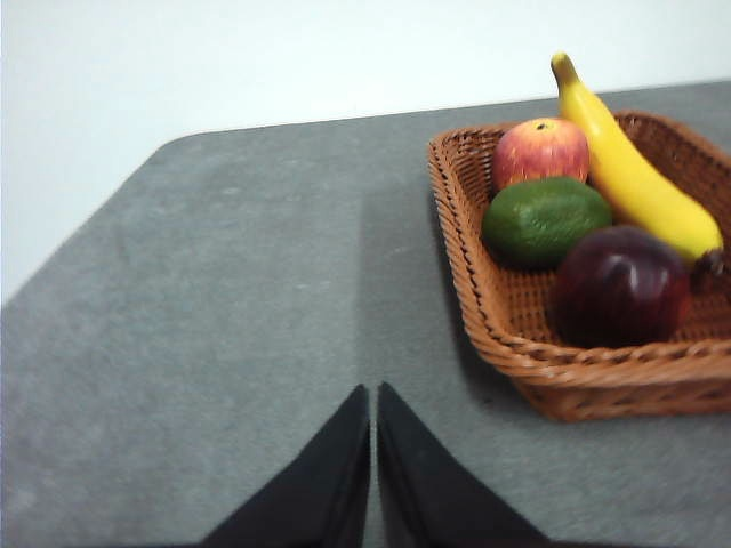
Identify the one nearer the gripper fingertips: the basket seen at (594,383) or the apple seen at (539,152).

The closer one is the basket.

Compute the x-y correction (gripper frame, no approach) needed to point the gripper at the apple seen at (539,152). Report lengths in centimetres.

Shift 11.3 cm right and 2.5 cm up.

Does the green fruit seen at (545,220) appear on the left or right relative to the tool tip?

From what I can see, right.

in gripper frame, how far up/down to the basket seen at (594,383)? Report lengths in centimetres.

Move the gripper 3.7 cm down.

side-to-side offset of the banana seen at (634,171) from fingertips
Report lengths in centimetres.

For the banana seen at (634,171): 17.7 cm right.

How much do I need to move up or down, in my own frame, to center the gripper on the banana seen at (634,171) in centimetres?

Just 1.2 cm up.

